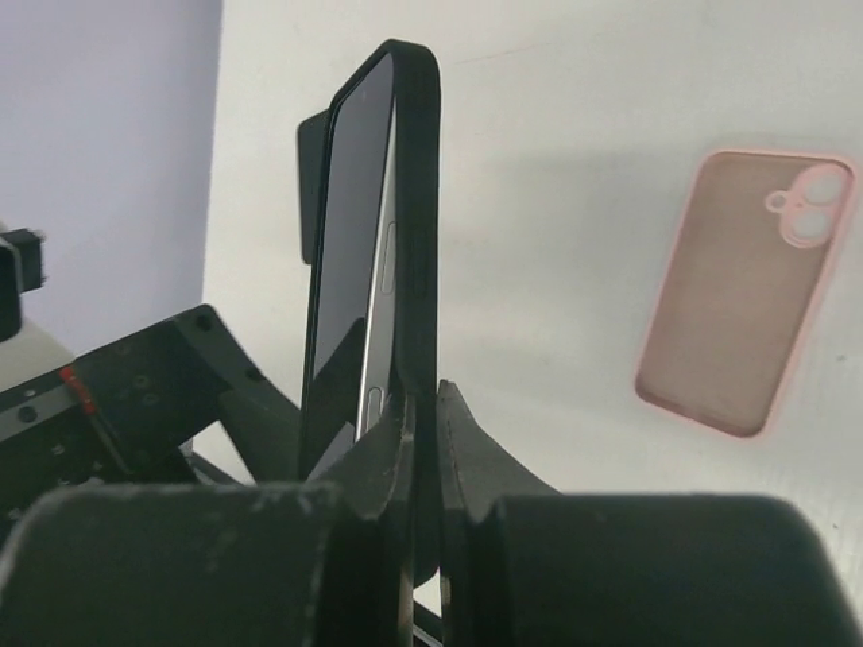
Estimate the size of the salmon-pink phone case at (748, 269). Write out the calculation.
Physical size ≈ 14.9 cm
Edges: (700, 423), (785, 154)
Size in the image = √((785 − 700)² + (423 − 154)²) = 282 px
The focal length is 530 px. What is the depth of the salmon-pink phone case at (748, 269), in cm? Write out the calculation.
Distance from the camera = focal length × physical size ÷ size in the image = 530 × 14.9 ÷ 282 = 28.0 cm
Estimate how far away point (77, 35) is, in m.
0.61
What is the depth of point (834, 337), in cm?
25.7
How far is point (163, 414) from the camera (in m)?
0.21
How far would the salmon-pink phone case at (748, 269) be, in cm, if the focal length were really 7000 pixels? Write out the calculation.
Distance from the camera = focal length × physical size ÷ size in the image = 7000 × 14.9 ÷ 282 = 369.9 cm
